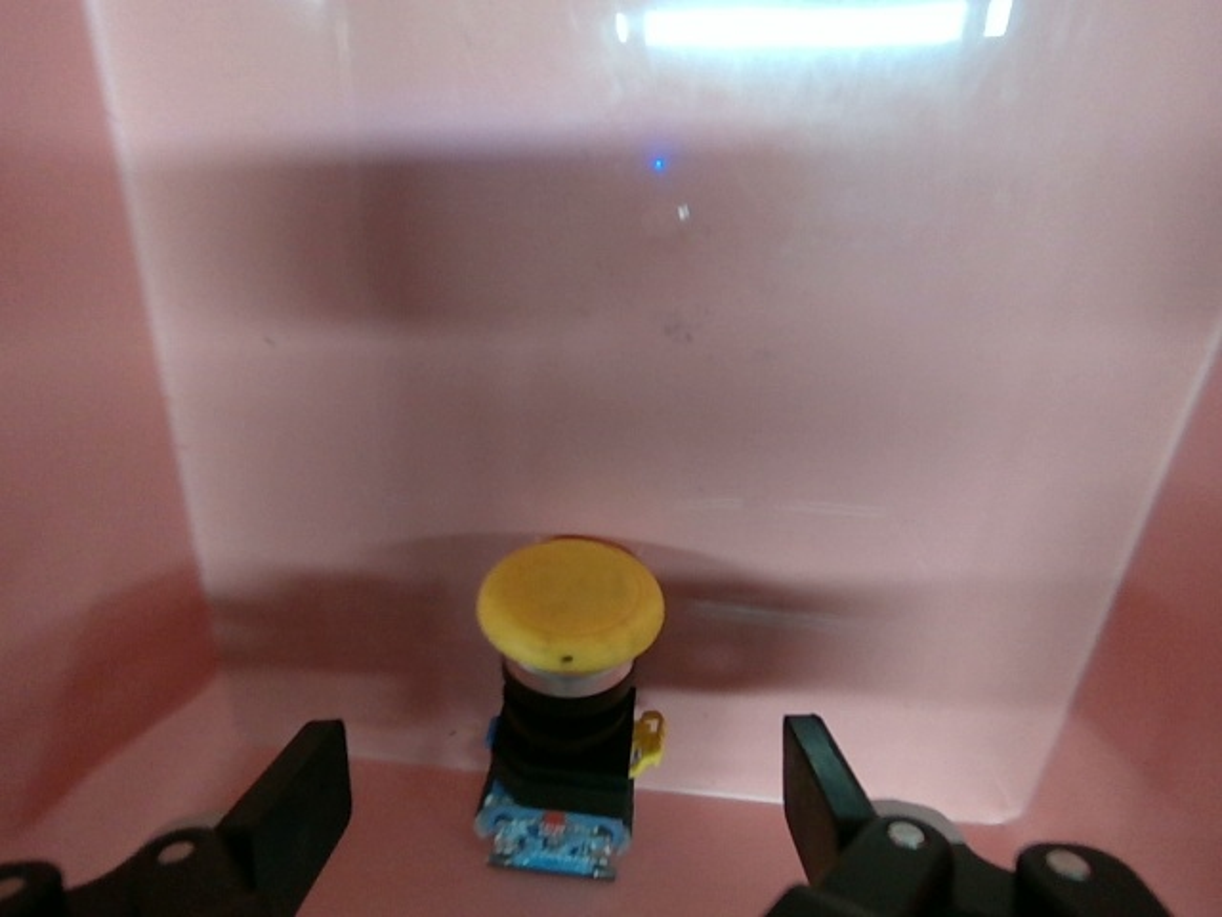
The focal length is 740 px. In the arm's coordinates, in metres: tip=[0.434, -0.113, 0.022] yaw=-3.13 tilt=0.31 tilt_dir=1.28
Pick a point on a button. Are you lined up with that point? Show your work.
Button: pixel (568, 709)
Where the gripper would land: (566, 730)
Error right in the image ≈ 0.001 m
Error up in the image ≈ 0.008 m
Image right, in the arm's axes = (cos(yaw), sin(yaw)) = (cos(-3.13), sin(-3.13)) = (-1.000, -0.012)
Image up, in the arm's axes = (-sin(yaw), cos(yaw)) = (0.012, -1.000)
Move = error right · image right + error up · image up = 0.001 · (-1.000, -0.012) + 0.008 · (0.012, -1.000) = (-0.001, -0.008) m
Goal = tip + move = (0.434, -0.113) + (-0.001, -0.008) = (0.433, -0.121) m
Distance to move = √((-0.001)² + (-0.008)²) = 0.008 m
Lined up (within 0.02 m)? 0.008 < 0.02, so yes
